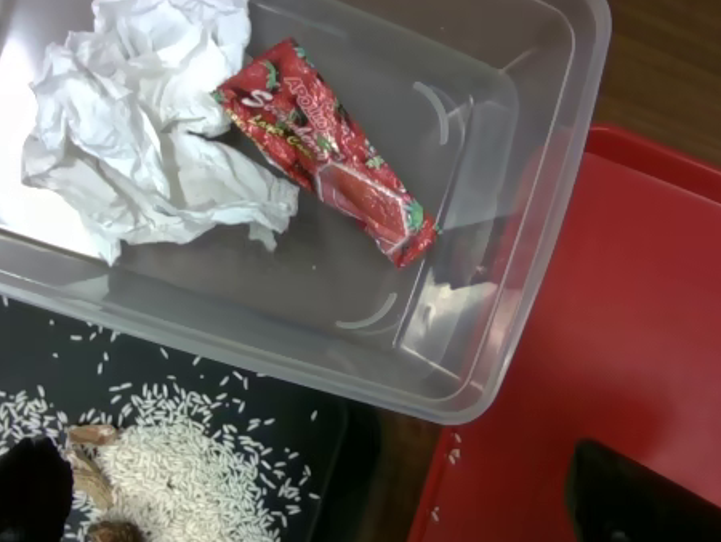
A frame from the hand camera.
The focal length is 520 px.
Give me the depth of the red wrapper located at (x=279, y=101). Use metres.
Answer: Maybe 0.272 m.
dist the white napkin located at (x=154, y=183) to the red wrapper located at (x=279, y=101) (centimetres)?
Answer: Looks like 7.9 cm.
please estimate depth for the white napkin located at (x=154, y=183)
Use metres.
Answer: Around 0.243 m.
